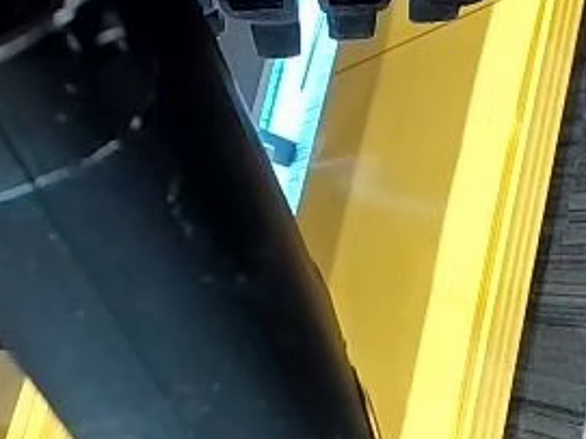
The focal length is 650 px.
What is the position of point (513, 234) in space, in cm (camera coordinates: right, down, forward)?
(21.7, 1.5, 64.3)

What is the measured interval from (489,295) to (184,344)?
0.61 meters

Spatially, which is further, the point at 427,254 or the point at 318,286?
the point at 427,254

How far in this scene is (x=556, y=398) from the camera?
0.80 meters

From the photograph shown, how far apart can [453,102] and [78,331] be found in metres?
0.75

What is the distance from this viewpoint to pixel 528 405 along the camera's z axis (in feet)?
2.72

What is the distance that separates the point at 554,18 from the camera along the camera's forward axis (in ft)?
2.24

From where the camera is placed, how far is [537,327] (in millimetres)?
857

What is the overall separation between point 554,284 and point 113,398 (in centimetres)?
86.4

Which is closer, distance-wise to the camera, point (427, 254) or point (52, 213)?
point (52, 213)

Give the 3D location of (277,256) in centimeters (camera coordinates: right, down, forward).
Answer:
(-0.2, 0.4, 7.6)

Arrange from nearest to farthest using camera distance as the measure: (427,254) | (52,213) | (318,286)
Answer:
(52,213), (318,286), (427,254)

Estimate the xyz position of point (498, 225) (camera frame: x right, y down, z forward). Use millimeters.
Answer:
(205, 6, 654)

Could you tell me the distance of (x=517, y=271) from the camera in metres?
0.64

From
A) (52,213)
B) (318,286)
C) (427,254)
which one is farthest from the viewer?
(427,254)

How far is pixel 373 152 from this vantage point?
36.32 inches

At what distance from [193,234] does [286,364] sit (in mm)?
24

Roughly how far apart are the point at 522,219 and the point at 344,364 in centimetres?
59.6

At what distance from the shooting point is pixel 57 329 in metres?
0.07

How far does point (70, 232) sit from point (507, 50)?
28.10 inches

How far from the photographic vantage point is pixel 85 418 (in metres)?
0.08

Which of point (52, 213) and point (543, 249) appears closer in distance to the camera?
point (52, 213)

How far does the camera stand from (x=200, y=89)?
63 millimetres
